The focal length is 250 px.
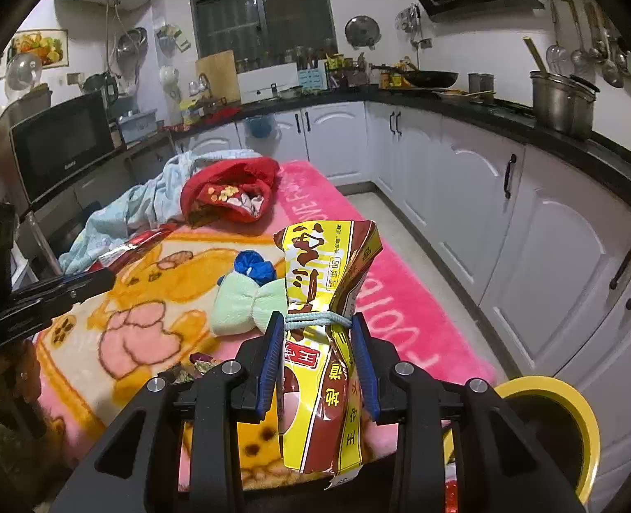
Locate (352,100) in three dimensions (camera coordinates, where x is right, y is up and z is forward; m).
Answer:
(0.235, 0.997, 1.384)

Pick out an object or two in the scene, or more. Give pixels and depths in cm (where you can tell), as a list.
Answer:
- yellow snack bag (323, 312): 10.3 cm
- pink blanket (380, 284): 32.4 cm
- yellow-rimmed bin (581, 424)

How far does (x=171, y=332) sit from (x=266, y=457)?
0.213 meters

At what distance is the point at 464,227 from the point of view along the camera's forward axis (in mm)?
796

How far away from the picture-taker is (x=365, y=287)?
0.323 meters

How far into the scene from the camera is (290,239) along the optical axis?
12.6 centimetres

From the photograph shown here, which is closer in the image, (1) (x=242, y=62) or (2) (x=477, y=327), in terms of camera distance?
(2) (x=477, y=327)

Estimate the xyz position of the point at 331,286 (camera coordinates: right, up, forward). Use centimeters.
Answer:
(0.7, -1.3, 11.0)

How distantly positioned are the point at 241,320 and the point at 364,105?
1596 millimetres

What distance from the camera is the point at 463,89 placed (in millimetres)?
989

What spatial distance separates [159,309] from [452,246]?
38.69 inches

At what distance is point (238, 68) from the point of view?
159.1cm

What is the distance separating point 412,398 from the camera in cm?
6.2

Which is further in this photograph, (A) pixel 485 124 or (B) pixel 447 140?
(B) pixel 447 140

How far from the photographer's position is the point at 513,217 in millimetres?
531

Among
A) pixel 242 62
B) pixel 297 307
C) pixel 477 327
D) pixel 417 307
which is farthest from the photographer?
pixel 242 62

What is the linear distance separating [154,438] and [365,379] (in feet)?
0.229

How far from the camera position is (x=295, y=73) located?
1648 millimetres
